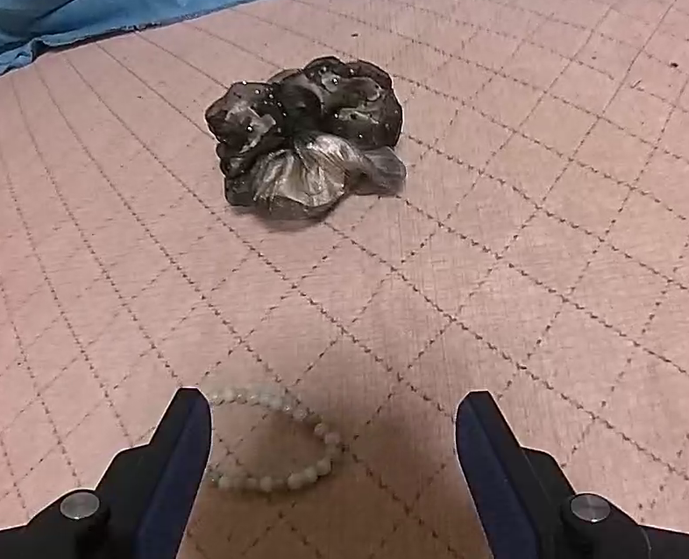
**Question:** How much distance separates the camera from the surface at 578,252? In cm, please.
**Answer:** 21.2 centimeters.

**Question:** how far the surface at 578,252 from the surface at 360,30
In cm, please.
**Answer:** 22.9 centimeters.

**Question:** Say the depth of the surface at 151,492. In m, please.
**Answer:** 0.081 meters.

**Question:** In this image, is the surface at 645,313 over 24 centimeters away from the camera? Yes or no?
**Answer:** No.

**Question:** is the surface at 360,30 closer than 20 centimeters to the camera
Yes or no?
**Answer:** No.

